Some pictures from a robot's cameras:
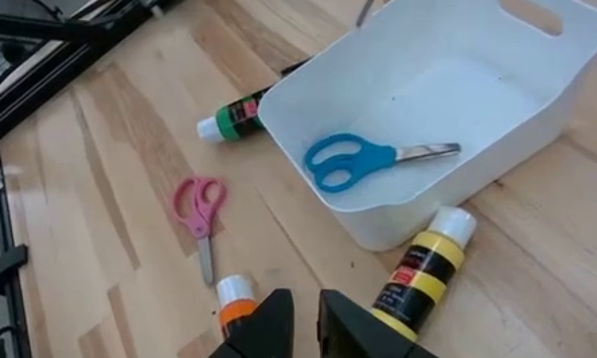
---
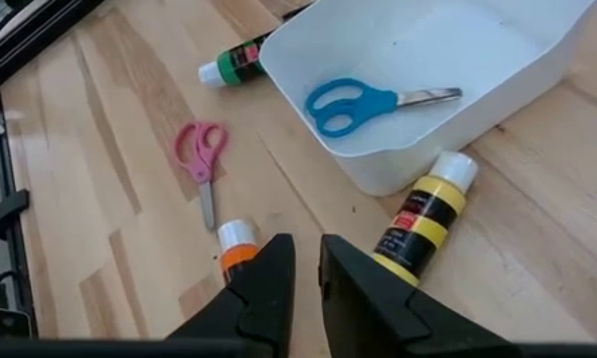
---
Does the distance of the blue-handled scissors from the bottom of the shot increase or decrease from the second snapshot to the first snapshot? decrease
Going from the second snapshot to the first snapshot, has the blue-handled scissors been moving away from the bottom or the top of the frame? the top
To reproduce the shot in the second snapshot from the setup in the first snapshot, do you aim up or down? down
